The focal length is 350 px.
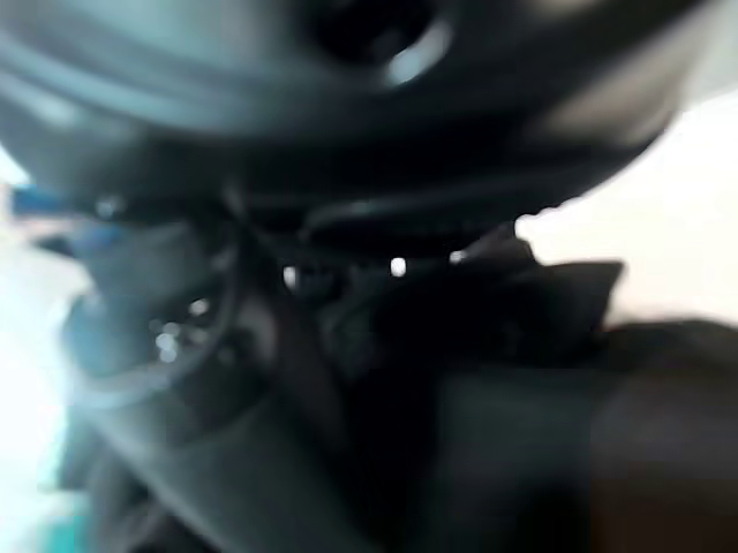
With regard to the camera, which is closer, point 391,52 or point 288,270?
point 391,52

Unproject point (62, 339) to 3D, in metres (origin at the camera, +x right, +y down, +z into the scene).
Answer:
(-0.050, 0.008, 0.057)

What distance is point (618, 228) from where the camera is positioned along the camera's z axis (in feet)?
0.452

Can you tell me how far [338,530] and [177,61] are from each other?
0.080m

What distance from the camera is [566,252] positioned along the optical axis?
14.6 cm

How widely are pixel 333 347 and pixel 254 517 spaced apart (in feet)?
0.162

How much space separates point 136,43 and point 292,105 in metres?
0.019

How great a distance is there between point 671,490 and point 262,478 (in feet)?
0.229

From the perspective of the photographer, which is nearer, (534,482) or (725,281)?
(534,482)

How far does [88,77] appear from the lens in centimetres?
4.4

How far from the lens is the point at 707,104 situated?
0.514 feet

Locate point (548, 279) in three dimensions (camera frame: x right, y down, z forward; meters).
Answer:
(0.059, -0.003, 0.114)

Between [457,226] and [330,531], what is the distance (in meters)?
0.064

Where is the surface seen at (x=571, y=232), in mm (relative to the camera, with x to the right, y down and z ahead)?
(89, -25, 152)

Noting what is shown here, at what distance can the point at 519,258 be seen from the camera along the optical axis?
127 millimetres

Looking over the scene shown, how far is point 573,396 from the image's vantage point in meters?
0.074

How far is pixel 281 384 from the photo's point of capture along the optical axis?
6.1cm

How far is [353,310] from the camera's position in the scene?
0.389 ft

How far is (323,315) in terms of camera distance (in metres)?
0.120

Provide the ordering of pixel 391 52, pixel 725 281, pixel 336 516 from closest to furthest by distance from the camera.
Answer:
pixel 391 52 → pixel 336 516 → pixel 725 281

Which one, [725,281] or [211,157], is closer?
[211,157]

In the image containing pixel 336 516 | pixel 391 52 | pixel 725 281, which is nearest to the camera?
pixel 391 52

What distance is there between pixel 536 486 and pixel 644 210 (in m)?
0.123
